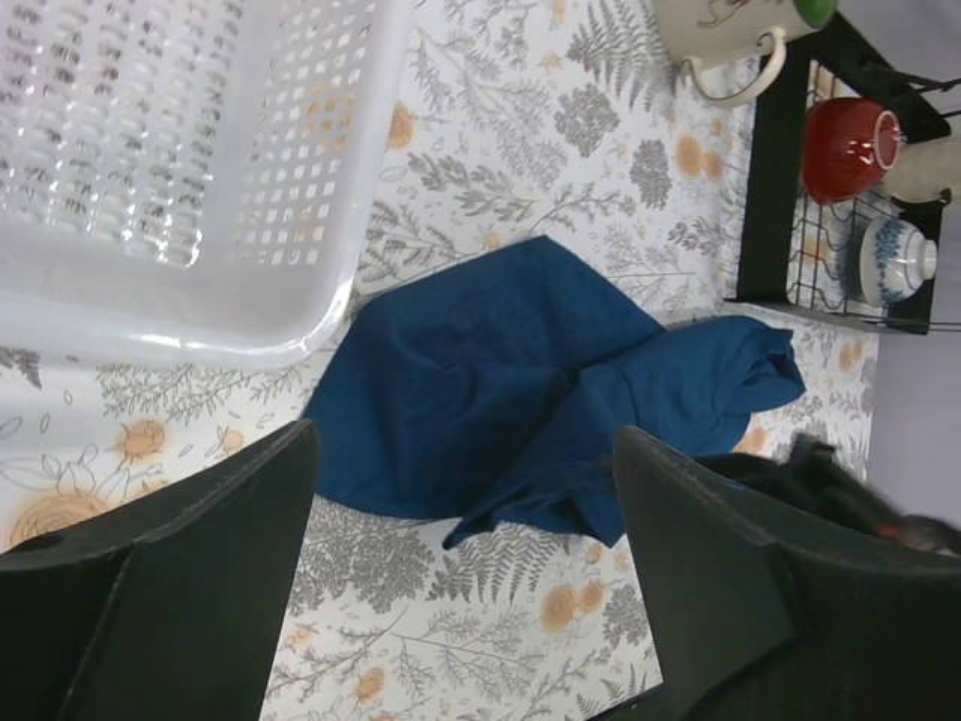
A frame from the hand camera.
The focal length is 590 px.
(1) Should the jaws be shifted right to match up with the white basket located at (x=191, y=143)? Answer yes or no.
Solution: No.
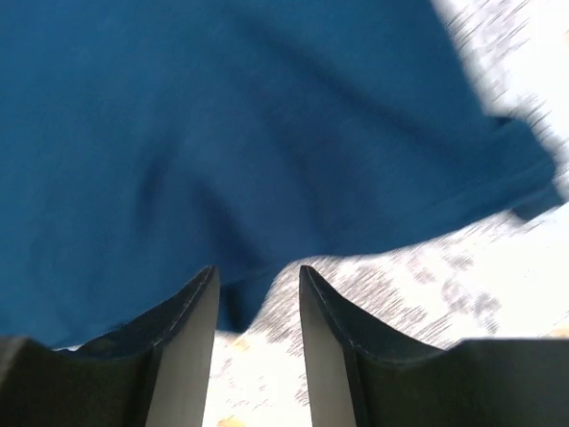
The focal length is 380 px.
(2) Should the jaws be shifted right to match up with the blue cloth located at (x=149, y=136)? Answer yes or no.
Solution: No.
